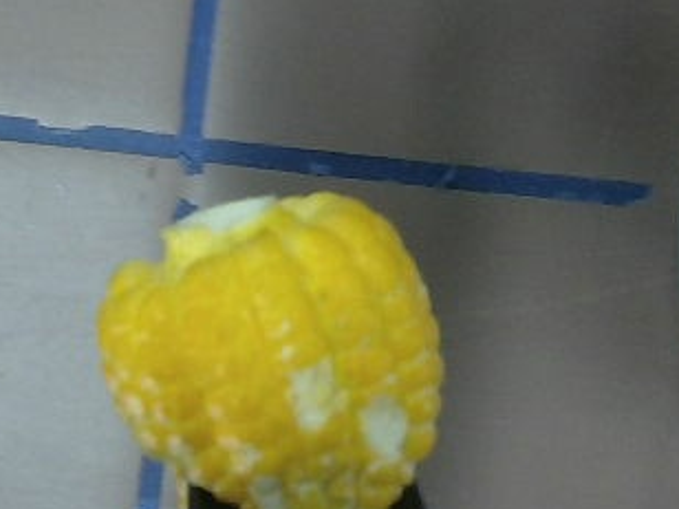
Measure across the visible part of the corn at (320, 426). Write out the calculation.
Actual size ≈ 3.6 cm
Edges: (206, 486), (440, 364)
Size in pixels = √((440 − 206)² + (486 − 364)²) = 264 px
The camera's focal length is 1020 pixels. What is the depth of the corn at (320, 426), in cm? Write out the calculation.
Distance from the camera = focal length × actual size / size in pixels = 1020 × 3.6 / 264 = 13.9 cm
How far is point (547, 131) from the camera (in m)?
0.404
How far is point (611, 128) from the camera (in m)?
0.403
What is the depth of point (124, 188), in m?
0.413
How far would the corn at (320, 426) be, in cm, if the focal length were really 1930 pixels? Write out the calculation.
Distance from the camera = focal length × actual size / size in pixels = 1930 × 3.6 / 264 = 26.3 cm
